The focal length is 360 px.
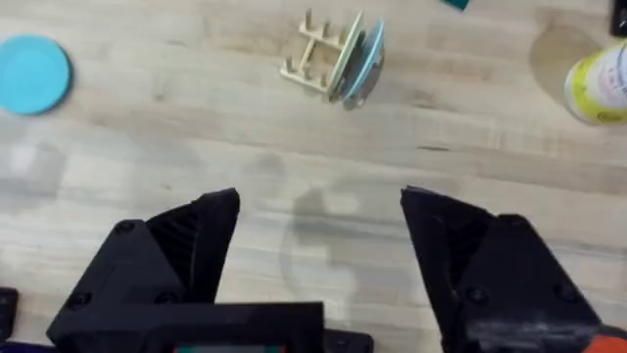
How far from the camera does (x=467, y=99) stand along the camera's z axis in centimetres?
53.2

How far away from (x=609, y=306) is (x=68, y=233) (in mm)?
784

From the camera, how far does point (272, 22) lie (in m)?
0.530

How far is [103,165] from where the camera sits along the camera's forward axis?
509 millimetres

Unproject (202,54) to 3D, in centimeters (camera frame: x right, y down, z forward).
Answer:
(-16.9, -17.1, 52.4)

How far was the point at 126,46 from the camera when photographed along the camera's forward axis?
52.1 cm

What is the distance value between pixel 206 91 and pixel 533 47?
0.493 m

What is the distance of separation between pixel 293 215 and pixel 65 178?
32.7 cm

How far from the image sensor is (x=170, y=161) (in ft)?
1.682

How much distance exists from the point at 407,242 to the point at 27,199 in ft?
1.773

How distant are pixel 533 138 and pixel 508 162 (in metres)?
0.052

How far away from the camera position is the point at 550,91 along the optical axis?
53.7 cm

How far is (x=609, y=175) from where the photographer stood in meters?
0.532

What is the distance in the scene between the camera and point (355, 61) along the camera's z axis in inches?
17.77

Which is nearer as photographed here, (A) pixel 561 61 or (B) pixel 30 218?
(B) pixel 30 218

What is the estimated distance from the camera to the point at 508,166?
0.528 m

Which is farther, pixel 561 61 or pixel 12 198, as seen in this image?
pixel 561 61

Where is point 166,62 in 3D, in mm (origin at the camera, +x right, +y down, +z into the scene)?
(-221, -159, 521)

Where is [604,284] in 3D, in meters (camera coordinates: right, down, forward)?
(0.420, 0.166, 0.523)

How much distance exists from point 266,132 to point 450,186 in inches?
10.95
